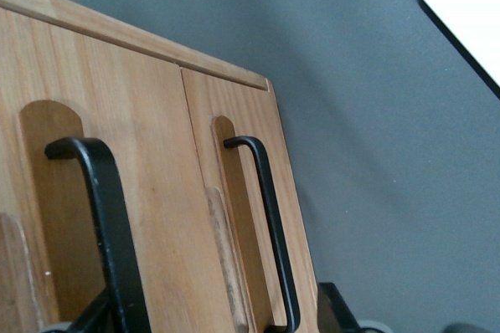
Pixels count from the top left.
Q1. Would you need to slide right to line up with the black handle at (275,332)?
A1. yes

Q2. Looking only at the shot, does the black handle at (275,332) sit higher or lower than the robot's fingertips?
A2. lower

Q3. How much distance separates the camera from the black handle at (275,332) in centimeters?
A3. 26.1

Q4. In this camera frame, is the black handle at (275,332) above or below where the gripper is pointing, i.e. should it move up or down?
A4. down

